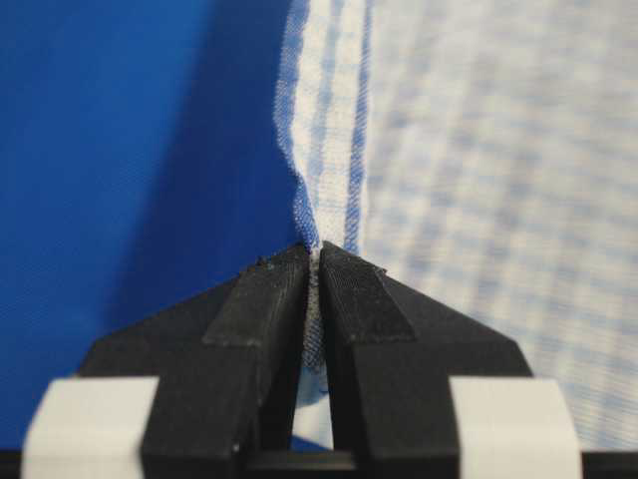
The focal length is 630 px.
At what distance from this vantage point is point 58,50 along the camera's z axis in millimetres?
251

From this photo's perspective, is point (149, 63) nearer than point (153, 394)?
No

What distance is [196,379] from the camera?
7.6 centimetres

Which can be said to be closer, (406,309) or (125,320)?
(406,309)

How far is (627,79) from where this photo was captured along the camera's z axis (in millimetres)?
246

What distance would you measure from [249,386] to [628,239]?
0.628 feet

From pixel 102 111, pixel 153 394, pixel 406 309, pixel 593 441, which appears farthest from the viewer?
pixel 102 111

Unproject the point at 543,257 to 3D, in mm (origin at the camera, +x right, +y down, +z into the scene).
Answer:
(83, 8, 223)

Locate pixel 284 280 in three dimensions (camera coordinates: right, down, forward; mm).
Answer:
(-4, 9, 120)

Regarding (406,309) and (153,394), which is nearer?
(153,394)

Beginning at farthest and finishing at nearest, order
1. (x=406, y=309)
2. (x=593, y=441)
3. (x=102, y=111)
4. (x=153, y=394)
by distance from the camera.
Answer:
(x=102, y=111)
(x=593, y=441)
(x=406, y=309)
(x=153, y=394)

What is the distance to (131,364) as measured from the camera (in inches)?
3.14

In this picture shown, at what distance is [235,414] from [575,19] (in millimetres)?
245

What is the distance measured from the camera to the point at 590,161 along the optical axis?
0.769 feet

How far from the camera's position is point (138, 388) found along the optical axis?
0.073 m

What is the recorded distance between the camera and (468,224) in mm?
228

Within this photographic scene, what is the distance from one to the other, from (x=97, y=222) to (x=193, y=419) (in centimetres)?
17.1

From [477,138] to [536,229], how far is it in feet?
0.135

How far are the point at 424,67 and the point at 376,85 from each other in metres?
0.021

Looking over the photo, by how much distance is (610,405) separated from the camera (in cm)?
20.6

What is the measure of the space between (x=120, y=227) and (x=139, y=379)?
160 mm

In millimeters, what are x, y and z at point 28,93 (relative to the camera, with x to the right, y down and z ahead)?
(-108, -55, 244)

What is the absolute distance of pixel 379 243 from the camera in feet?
0.738
